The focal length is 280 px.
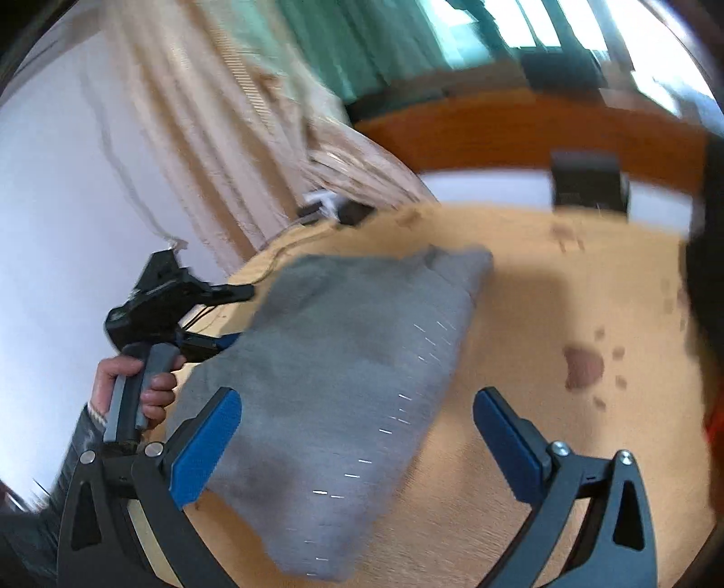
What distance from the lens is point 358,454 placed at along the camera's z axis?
14.0 cm

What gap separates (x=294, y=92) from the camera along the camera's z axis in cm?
36.6

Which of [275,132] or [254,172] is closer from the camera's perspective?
[275,132]

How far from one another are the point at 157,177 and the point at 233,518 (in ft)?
3.653

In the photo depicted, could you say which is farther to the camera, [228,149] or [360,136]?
[228,149]

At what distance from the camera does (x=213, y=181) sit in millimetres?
679

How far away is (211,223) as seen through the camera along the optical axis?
0.841 metres

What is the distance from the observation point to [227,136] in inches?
20.26

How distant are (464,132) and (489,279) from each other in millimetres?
250

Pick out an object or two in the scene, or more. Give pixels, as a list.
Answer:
- dark sleeve [79, 448]

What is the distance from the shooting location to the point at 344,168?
1.359ft

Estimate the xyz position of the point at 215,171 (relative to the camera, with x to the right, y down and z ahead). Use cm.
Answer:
(-40.3, -38.9, 64.8)

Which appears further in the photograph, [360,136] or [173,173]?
[173,173]

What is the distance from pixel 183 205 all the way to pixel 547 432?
111.1 centimetres

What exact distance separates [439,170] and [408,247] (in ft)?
0.584

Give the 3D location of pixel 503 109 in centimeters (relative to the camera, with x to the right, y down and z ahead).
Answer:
(19.1, -25.8, 25.4)

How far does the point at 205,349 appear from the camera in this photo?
287 mm

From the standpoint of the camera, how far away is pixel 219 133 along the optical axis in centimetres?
51.4
